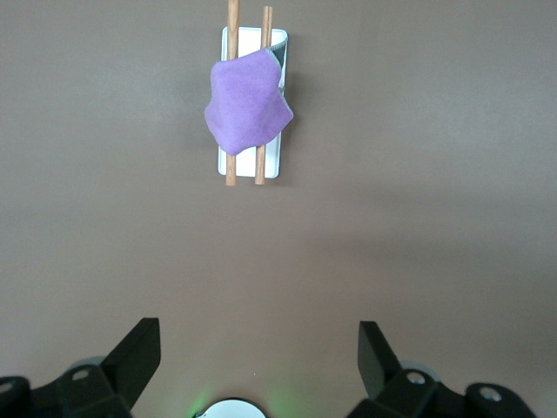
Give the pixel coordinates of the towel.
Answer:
(246, 103)

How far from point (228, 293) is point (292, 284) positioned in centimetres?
12.5

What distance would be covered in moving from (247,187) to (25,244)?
0.44 meters

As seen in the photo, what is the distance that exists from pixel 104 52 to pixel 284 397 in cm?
73.1

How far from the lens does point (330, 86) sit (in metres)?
0.57

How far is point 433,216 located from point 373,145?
6.74 inches

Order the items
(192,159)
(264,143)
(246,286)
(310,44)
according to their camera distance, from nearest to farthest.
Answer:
(264,143) → (310,44) → (192,159) → (246,286)

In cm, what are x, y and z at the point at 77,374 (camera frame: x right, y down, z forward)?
(-6.5, 5.2, 10.7)

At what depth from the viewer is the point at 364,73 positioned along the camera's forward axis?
564 millimetres

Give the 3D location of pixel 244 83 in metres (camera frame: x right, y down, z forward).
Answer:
(-0.047, -0.167, 0.433)

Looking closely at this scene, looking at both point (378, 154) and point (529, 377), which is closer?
point (378, 154)

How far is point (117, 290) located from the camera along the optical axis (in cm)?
65.1

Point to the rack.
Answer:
[271, 161]

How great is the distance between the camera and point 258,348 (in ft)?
2.20

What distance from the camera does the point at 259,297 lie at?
0.65m

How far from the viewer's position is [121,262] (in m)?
0.64

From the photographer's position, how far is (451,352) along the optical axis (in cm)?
66.7

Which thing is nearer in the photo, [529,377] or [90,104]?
[90,104]

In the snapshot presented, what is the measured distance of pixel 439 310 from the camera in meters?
0.65
